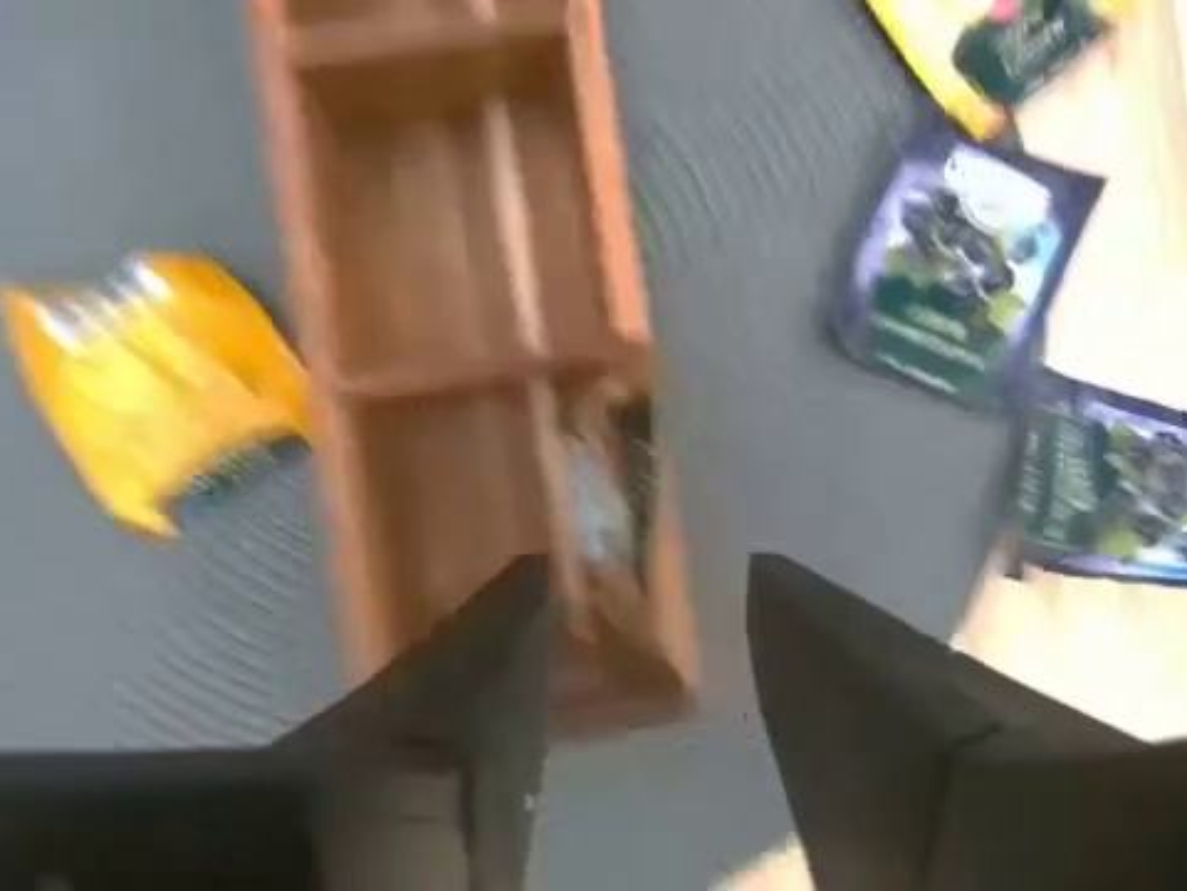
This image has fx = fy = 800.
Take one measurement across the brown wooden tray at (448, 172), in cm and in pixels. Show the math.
Actual size ≈ 7.6 cm
Edges: (315, 383), (650, 331)
Size in pixels = √((650 − 315)² + (383 − 331)²) = 339 px
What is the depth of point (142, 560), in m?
0.224
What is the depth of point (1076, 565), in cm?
22.5
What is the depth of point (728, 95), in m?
0.233
